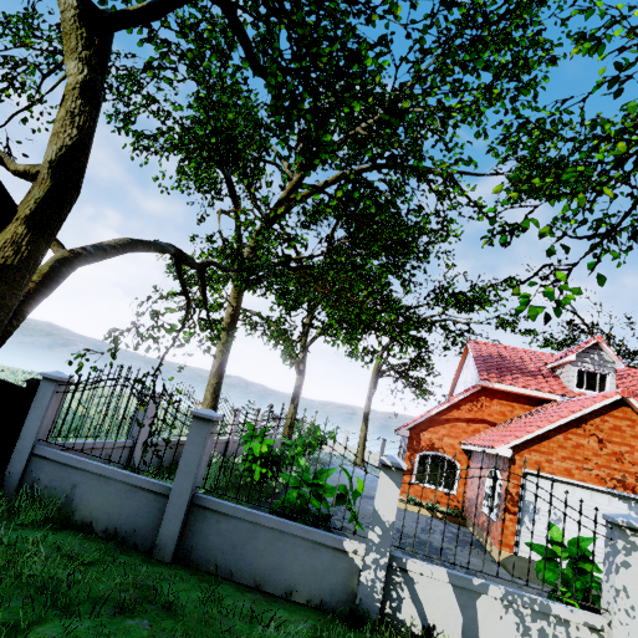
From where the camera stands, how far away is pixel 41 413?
24.5 feet

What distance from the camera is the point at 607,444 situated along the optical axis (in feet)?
40.9

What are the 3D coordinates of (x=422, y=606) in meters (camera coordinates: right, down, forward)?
(1.49, 4.16, 5.70)

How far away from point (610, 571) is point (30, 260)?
7.54 m

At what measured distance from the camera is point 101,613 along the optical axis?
4386 mm

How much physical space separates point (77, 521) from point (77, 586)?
94.3 inches

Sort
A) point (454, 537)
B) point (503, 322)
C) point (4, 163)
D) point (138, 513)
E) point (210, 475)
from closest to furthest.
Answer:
point (4, 163)
point (138, 513)
point (210, 475)
point (454, 537)
point (503, 322)

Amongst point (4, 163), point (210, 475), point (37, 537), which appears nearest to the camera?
point (4, 163)

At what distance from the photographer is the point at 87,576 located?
495 centimetres

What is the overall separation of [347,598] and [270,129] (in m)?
6.51

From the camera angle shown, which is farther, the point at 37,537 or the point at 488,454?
the point at 488,454

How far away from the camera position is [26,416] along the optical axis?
24.9 ft

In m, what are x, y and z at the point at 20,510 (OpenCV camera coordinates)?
(-5.17, 3.33, 6.80)

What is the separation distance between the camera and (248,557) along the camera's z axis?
6.24 metres

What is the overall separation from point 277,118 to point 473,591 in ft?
21.4

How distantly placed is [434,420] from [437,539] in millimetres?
6607

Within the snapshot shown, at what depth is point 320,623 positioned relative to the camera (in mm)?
5391

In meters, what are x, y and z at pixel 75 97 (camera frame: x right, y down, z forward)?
(-1.41, -1.27, 2.30)

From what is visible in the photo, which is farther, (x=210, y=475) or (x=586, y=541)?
(x=210, y=475)

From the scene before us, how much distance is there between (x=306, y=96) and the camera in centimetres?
292

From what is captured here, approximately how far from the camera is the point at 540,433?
1260cm

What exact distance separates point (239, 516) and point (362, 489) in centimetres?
206

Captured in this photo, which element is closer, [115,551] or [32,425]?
[115,551]
